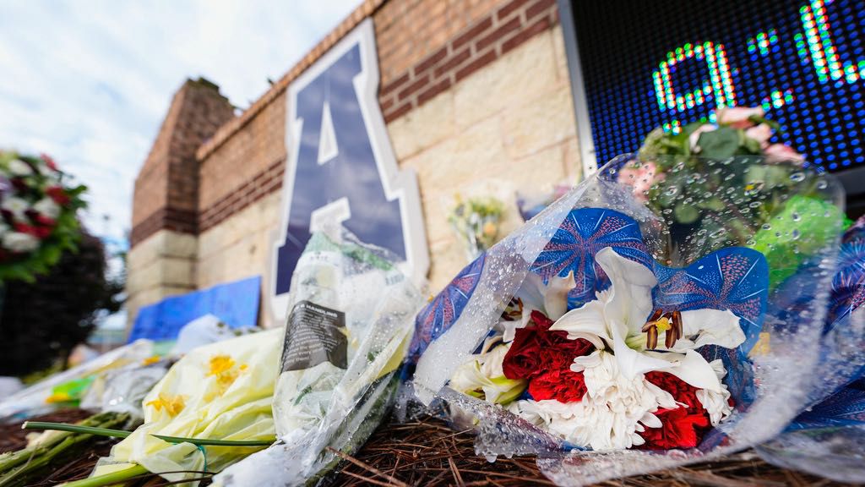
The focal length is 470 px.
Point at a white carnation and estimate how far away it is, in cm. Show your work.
Position in the image: (602, 407)
Edges: (512, 412), (673, 399)
Apparent size = √((673 - 512)² + (412 - 399)²) = 162 px
Real size ≈ 10.8 cm
Depth = focal length × real size / apparent size = 470 × 10.8 / 162 = 31.3 cm
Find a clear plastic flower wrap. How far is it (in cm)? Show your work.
Position in the image: (639, 318)
Edges: (421, 402), (836, 242)
Apparent size = √((836 - 421)² + (402 - 242)²) = 445 px
Real size ≈ 30.9 cm
Depth = focal length × real size / apparent size = 470 × 30.9 / 445 = 32.6 cm
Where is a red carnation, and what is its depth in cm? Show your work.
Position in the image: (546, 360)
Edges: (519, 328), (579, 399)
Apparent size = √((579 - 519)² + (399 - 328)²) = 93 px
Real size ≈ 6.7 cm
Depth = focal length × real size / apparent size = 470 × 6.7 / 93 = 33.9 cm
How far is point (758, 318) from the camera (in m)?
0.315
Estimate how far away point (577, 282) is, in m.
0.342
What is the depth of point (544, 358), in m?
0.340
